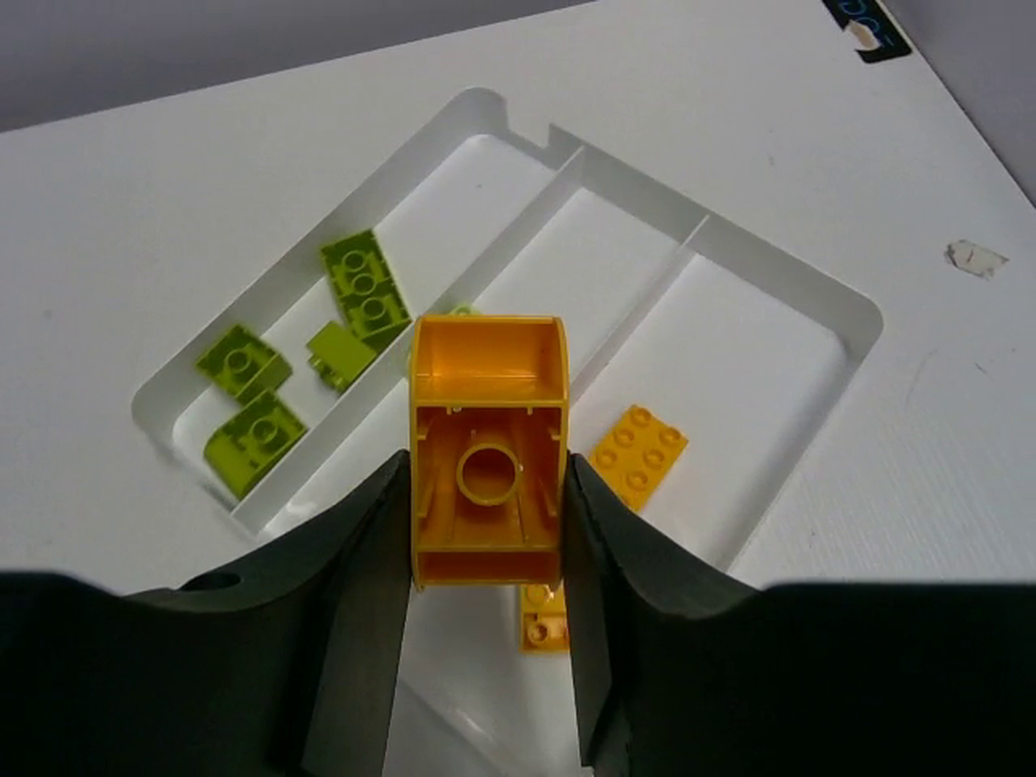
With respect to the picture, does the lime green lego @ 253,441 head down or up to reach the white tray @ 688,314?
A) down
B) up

B

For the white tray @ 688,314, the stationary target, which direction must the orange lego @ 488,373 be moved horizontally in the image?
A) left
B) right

B

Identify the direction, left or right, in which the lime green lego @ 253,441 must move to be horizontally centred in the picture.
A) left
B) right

B

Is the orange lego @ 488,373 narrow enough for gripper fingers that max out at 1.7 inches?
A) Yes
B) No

A

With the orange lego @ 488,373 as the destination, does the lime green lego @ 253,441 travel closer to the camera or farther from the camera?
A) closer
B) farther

A

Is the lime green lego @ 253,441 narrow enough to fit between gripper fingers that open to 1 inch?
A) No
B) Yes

A

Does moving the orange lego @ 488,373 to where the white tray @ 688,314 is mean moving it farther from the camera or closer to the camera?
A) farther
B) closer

A

